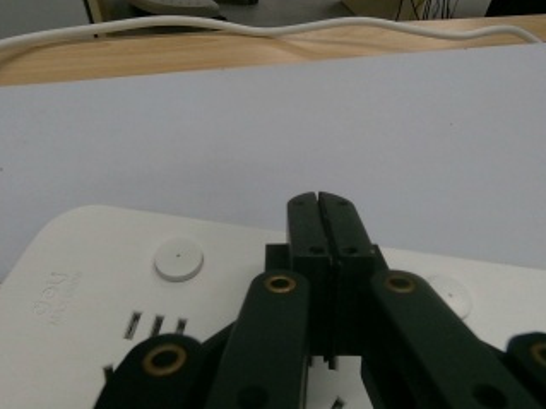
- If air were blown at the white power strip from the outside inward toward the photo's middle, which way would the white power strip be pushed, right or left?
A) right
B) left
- A
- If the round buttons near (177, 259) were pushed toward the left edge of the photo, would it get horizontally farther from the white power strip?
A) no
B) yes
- A
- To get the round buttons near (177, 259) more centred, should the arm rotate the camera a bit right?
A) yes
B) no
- B
